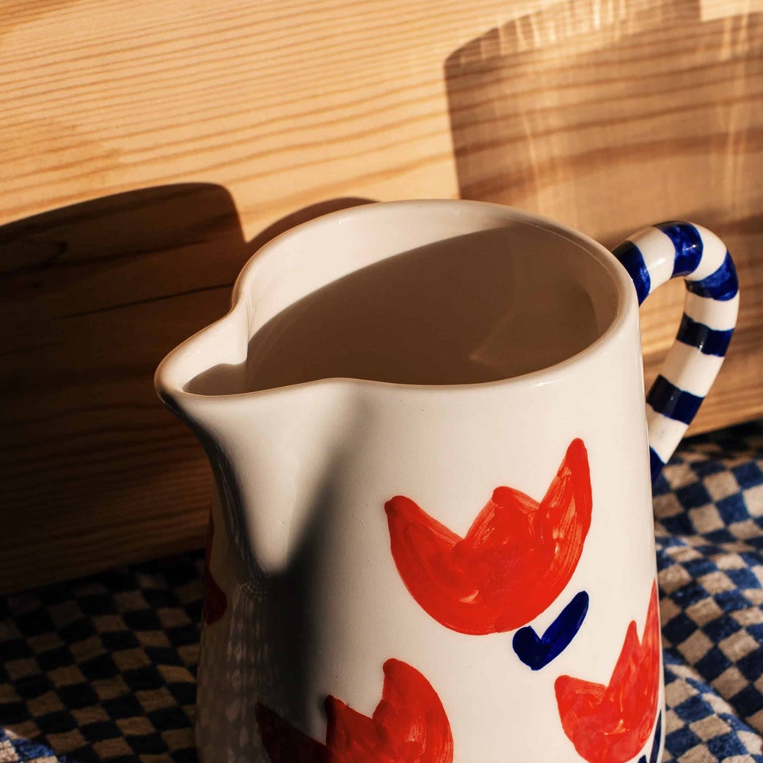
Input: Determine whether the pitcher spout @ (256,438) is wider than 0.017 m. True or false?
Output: true
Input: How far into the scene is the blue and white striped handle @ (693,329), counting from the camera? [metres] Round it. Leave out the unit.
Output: 0.56
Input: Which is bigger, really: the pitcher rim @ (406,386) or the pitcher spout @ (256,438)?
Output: pitcher rim
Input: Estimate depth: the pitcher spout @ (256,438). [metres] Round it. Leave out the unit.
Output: 0.48
